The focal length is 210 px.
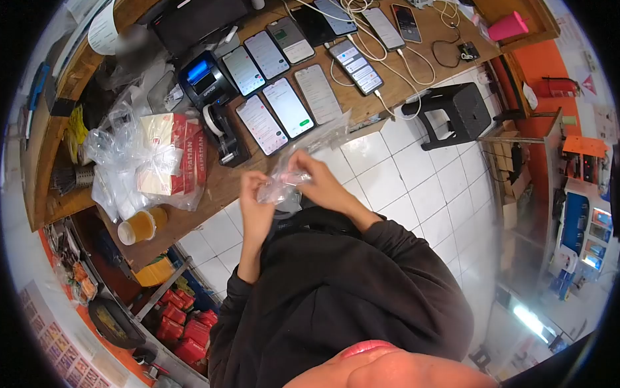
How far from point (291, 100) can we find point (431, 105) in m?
1.24

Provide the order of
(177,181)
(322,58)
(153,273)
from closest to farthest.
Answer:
(177,181), (322,58), (153,273)

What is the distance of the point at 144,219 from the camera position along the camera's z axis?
0.42 m

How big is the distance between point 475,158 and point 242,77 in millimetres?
1951

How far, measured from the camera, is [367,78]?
1.581 ft

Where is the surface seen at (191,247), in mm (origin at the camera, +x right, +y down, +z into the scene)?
(-978, 448, 1448)

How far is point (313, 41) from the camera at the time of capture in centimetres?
46.1

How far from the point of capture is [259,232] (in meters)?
0.34

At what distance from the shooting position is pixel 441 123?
1325 mm

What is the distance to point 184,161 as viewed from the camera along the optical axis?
0.41m

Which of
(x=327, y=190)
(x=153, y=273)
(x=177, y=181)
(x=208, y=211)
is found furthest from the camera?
(x=153, y=273)

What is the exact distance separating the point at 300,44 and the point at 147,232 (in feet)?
2.20

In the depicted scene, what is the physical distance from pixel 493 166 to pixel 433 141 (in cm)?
88.9

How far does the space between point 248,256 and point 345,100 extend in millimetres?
447

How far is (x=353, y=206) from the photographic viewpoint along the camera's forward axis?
0.35m

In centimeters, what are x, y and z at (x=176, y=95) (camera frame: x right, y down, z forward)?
(-41.7, -30.4, 48.1)

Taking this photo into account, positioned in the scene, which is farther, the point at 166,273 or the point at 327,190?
the point at 166,273

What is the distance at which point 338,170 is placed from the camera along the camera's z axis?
1330 mm

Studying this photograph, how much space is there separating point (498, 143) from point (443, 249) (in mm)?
1138

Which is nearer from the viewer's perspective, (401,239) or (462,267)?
(401,239)

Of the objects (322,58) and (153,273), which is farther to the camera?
(153,273)

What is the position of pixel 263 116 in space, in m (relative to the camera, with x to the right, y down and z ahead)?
(-0.122, -0.202, 0.497)

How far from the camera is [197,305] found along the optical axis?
1.43 m
